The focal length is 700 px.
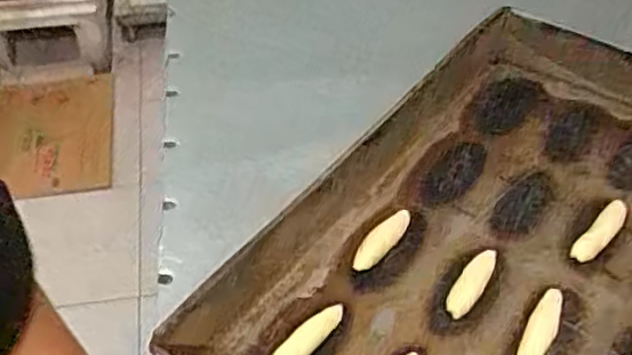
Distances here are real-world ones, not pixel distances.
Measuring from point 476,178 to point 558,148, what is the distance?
3.34 inches

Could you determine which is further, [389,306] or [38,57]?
[38,57]

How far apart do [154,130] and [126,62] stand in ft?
1.167

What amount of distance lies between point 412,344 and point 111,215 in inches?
57.10

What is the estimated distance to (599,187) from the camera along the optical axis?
0.574 m

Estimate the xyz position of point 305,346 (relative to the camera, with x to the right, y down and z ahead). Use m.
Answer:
(-0.007, 0.112, 0.459)

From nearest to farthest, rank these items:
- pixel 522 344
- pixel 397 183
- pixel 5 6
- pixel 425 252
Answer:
pixel 522 344 → pixel 425 252 → pixel 397 183 → pixel 5 6

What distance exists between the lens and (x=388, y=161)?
60.5 cm

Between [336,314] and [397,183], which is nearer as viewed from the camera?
[336,314]

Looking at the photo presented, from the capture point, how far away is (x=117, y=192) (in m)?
1.797

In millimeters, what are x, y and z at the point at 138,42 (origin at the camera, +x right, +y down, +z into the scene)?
(-601, -457, 2363)

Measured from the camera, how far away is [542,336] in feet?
1.513

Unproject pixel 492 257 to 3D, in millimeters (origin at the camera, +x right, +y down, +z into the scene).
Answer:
(130, 59, 516)

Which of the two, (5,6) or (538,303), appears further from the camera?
(5,6)

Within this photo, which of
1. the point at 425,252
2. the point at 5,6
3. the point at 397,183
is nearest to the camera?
the point at 425,252

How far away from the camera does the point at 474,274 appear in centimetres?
49.7

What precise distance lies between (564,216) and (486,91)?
0.166 metres

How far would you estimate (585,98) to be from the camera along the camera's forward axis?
0.659 metres

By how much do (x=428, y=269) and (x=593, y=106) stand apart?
0.858 feet

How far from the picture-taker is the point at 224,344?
0.464 meters

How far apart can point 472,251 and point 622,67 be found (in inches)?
9.84

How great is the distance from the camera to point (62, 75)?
7.206 feet

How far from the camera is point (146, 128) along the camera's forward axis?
7.195 feet
